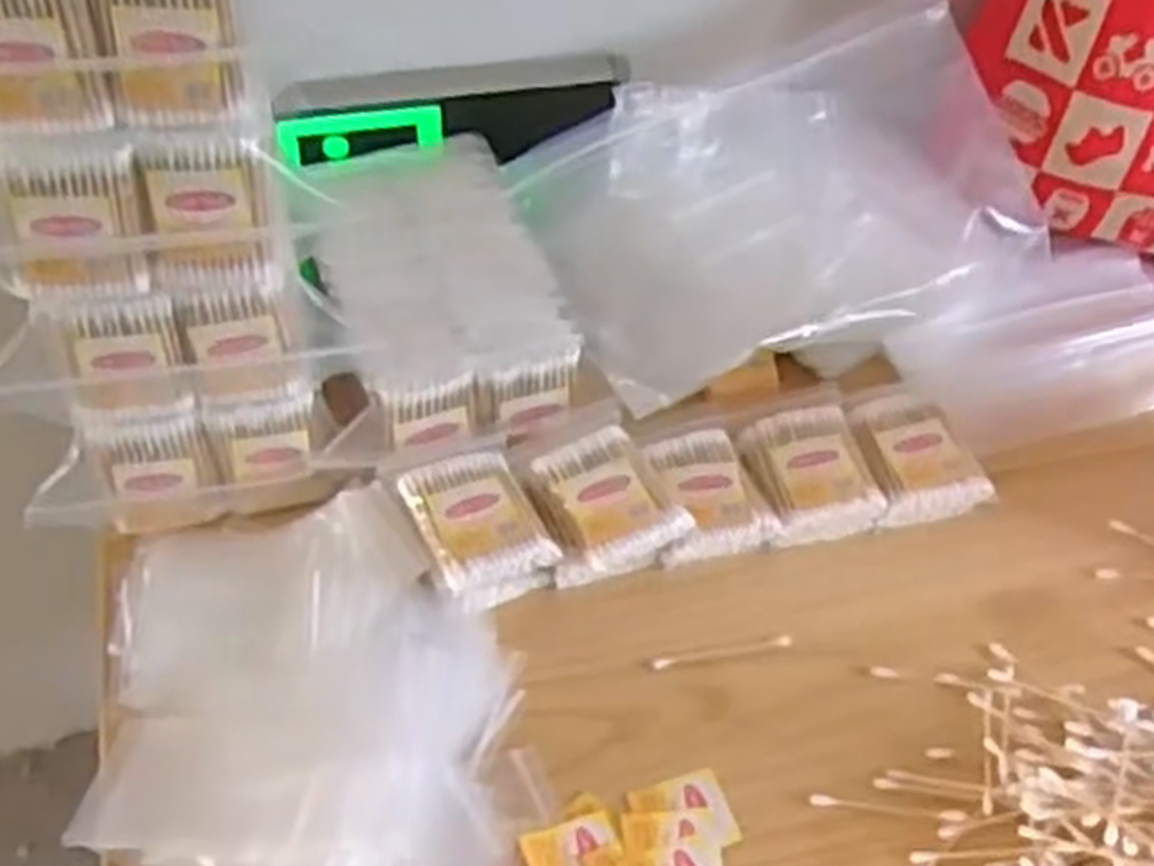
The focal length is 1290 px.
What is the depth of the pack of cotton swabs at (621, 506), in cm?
65.1
